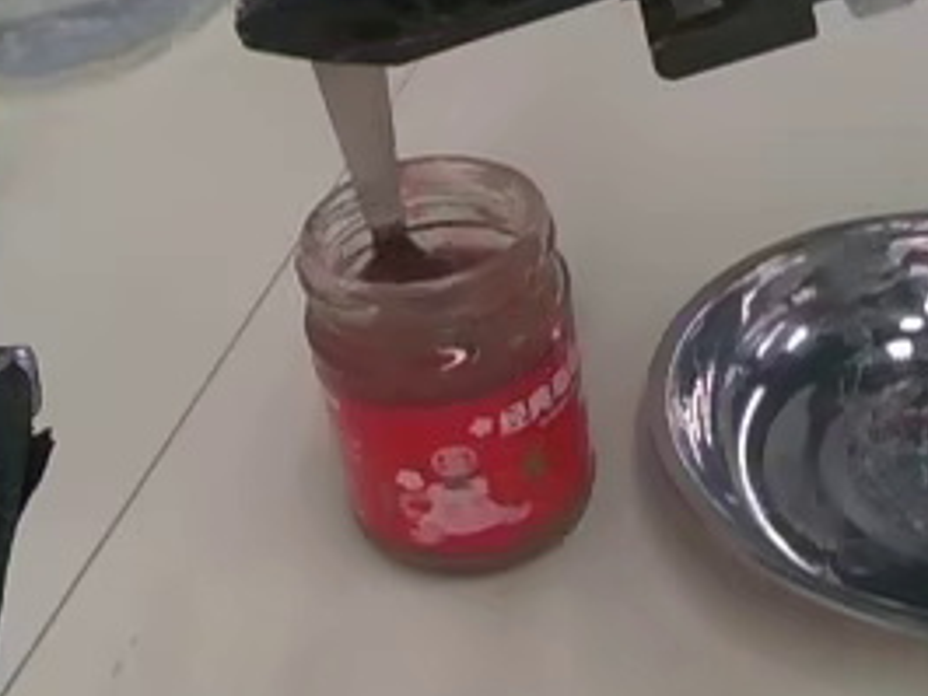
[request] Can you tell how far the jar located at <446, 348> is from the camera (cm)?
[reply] 26.0cm.
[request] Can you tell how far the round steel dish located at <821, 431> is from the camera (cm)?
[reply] 30.5cm.
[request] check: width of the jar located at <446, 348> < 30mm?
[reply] No.
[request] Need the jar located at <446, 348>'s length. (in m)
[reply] 0.087m.
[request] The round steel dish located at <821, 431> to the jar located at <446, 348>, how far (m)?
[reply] 0.098m.
